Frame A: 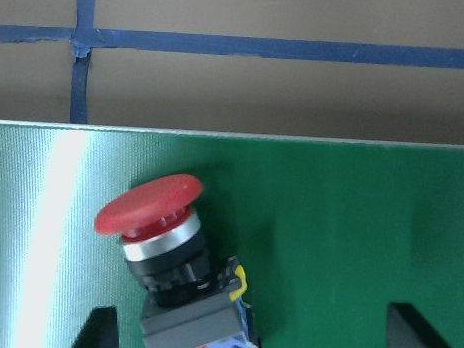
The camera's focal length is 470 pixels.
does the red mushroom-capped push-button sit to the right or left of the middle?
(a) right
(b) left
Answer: b
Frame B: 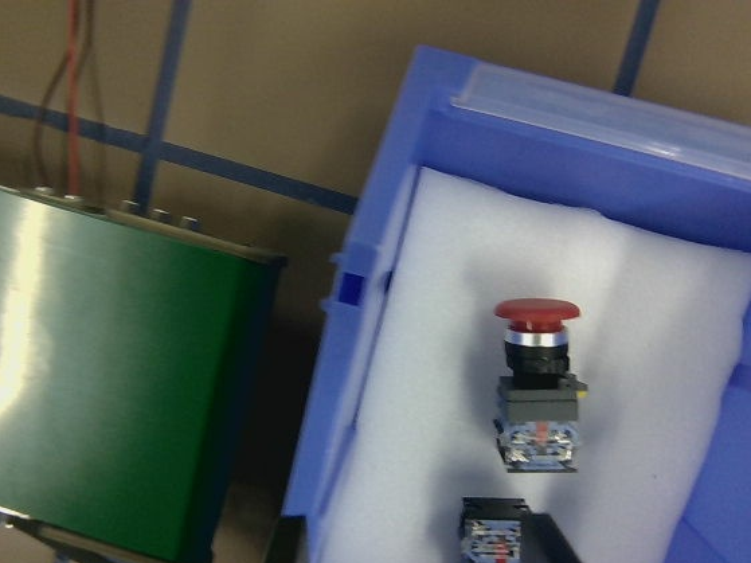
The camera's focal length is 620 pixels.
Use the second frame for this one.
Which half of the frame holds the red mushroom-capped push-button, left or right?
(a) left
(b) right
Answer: b
